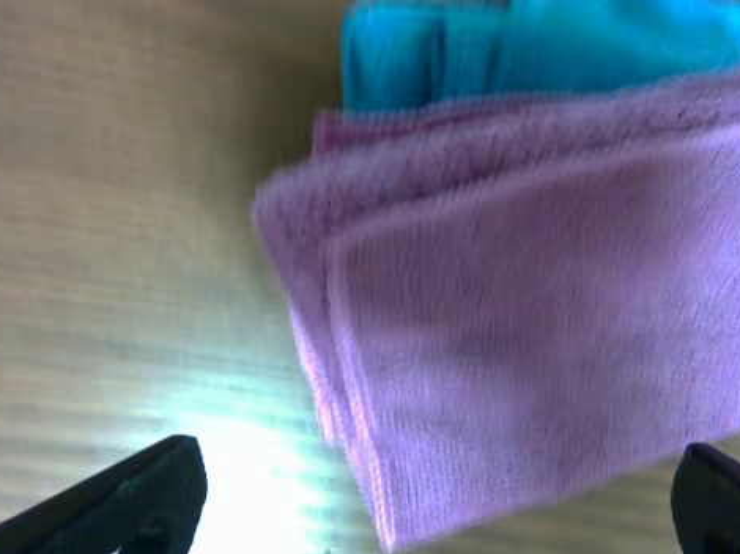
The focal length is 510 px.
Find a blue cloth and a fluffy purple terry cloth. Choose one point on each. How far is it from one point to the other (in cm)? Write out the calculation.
Blue cloth: pixel (429, 54), depth ≈ 14.9 cm
Fluffy purple terry cloth: pixel (537, 257), depth ≈ 13.5 cm
Difference in the image plane ≈ 6.7 cm
Depth difference = 14.9 − 13.5 = 1.4 cm
Distance = √(difference in the image plane² + depth difference²) = √(6.7² + 1.4²) = 6.8 cm
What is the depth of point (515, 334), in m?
0.138
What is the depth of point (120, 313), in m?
0.168
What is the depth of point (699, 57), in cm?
16.4
